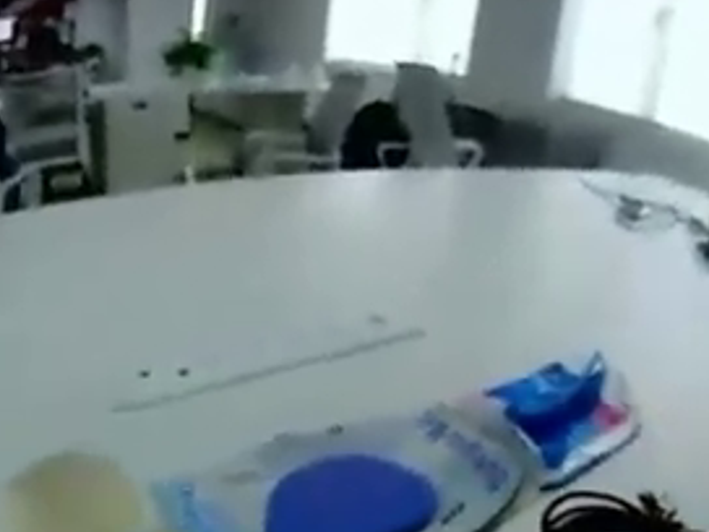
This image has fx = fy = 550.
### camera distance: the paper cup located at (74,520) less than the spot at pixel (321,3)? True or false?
true

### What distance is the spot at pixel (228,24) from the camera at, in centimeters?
579.1 cm

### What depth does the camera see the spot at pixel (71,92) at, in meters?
2.626 m

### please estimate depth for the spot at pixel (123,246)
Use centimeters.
68.3 cm

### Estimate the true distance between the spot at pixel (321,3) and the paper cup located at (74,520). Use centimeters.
489.8 cm

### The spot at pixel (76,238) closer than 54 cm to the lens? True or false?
false

